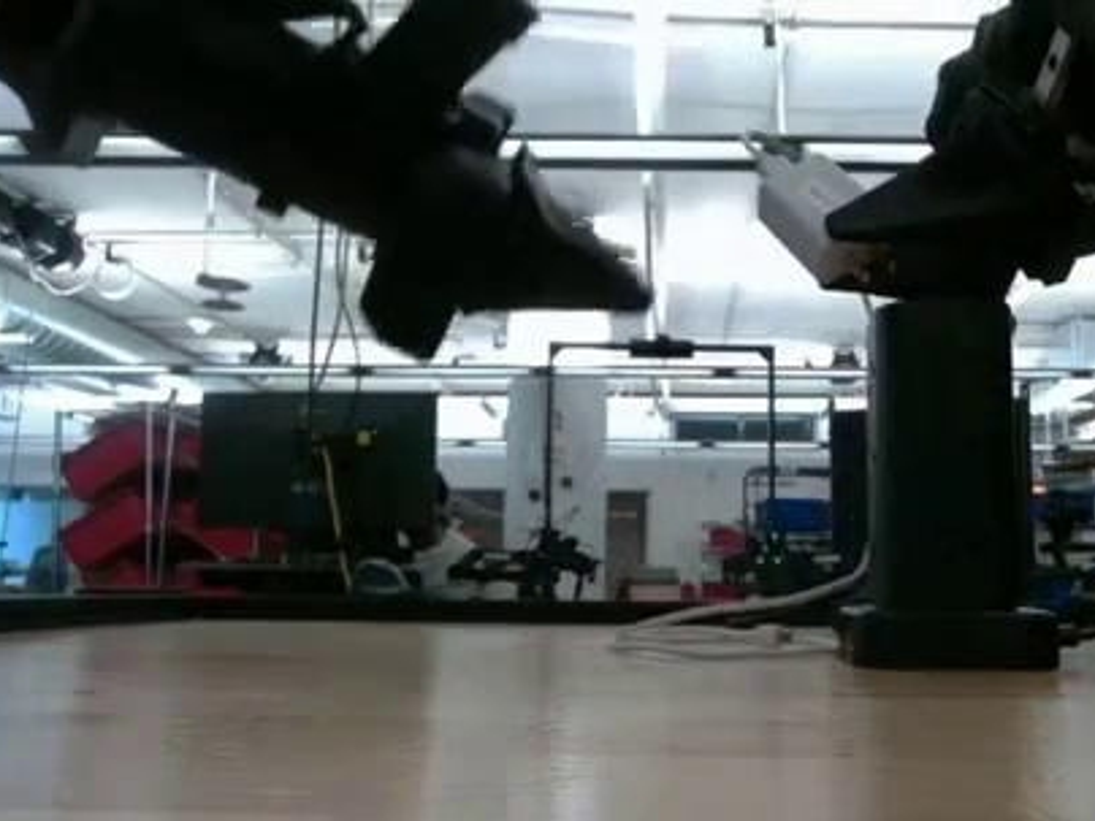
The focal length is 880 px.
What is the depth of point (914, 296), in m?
0.381
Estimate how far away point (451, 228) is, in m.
0.260
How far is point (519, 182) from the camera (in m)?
0.307
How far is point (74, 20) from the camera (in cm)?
27.9
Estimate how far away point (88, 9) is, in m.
0.277
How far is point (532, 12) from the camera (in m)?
0.299
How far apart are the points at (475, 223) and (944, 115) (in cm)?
25.9
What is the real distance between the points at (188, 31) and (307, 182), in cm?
5.5
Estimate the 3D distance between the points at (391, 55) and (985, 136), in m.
0.221
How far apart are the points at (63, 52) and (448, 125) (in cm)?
11.9
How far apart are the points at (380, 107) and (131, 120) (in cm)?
8.4
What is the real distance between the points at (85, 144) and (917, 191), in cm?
30.5
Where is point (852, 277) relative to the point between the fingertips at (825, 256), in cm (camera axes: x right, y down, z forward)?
1.2, 0.8, 0.3
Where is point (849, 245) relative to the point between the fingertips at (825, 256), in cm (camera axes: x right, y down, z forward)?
0.8, -0.1, -1.4
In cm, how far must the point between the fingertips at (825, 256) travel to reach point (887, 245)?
2.7
